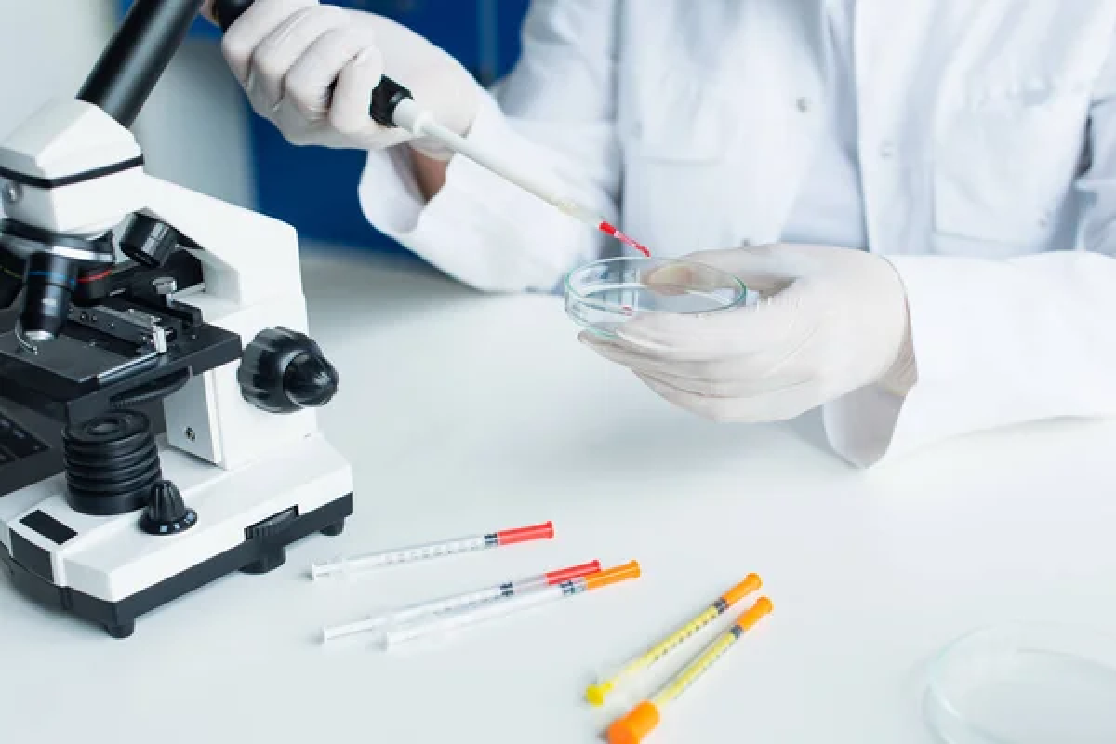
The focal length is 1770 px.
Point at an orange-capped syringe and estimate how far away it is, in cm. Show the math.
Position in the image: (510, 605)
Edge pixels: (382, 640), (638, 570)
Size in the image = √((638 − 382)² + (640 − 570)²) = 265 px
Real size ≈ 11.7 cm
Depth = focal length × real size / size in the image = 1770 × 11.7 / 265 = 78.1 cm
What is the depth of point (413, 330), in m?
1.08
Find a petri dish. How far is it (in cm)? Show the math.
Position in the image: (646, 291)
Edge pixels: (566, 296), (743, 285)
Size in the image = √((743 − 566)² + (296 − 285)²) = 177 px
Real size ≈ 8.9 cm
Depth = focal length × real size / size in the image = 1770 × 8.9 / 177 = 89.0 cm
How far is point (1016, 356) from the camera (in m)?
0.91
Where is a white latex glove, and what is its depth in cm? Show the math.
Position in the image: (774, 335)
Edge pixels: (584, 343), (904, 313)
Size in the image = √((904 − 584)² + (343 − 313)²) = 321 px
Real size ≈ 15.6 cm
Depth = focal length × real size / size in the image = 1770 × 15.6 / 321 = 86.0 cm
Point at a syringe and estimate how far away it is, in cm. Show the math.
Position in the image: (460, 601)
Edge pixels: (322, 635), (597, 568)
Size in the image = √((597 − 322)² + (635 − 568)²) = 283 px
Real size ≈ 12.5 cm
Depth = focal length × real size / size in the image = 1770 × 12.5 / 283 = 78.2 cm
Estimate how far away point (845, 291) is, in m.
0.87
